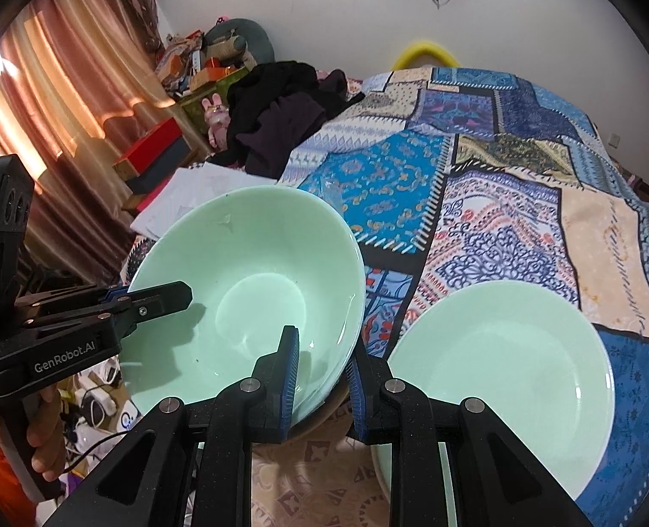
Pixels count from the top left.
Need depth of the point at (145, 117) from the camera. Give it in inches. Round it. It's 42 inches away.
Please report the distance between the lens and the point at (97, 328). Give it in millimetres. 77 millimetres, roughly.
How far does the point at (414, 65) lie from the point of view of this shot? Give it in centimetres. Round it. I'd estimate 101 centimetres.
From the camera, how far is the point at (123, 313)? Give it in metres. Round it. The point at (123, 313) sits about 0.10 metres away.
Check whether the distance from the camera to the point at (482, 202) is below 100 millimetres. no
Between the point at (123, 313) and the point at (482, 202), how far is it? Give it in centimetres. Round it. The distance is about 31 centimetres.
